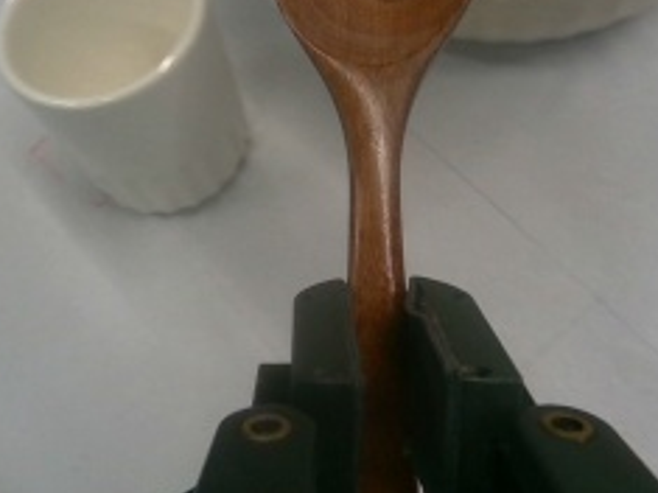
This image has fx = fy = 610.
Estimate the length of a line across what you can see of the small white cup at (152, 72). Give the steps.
Physical size: about 5.7 cm
Edge pixels: (34, 112), (223, 49)
Size in pixels = sqrt((223 - 34)^2 + (112 - 49)^2) = 199 px
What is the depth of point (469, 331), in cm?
8.5
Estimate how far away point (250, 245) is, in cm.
21.9
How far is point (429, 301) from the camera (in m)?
0.09
